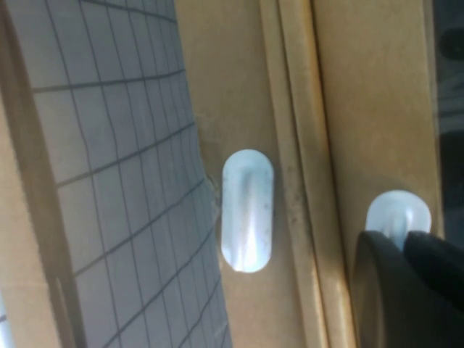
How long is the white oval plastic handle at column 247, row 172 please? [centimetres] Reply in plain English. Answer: I'd put the white oval plastic handle at column 247, row 172 at 4.1 cm.
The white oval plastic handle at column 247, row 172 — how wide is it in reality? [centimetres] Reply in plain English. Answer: Best guess: 1.7 cm.
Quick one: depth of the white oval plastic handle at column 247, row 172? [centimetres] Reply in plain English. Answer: Roughly 14.0 cm.
